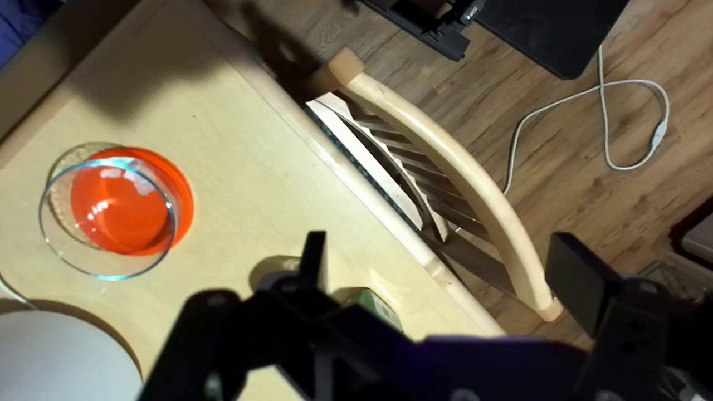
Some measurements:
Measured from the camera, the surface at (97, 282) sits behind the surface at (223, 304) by 0.481 m.
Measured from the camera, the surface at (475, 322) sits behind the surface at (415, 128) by 0.213 m.
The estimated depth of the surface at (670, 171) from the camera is 1.562 m.
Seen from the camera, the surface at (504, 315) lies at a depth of 1.665 m.
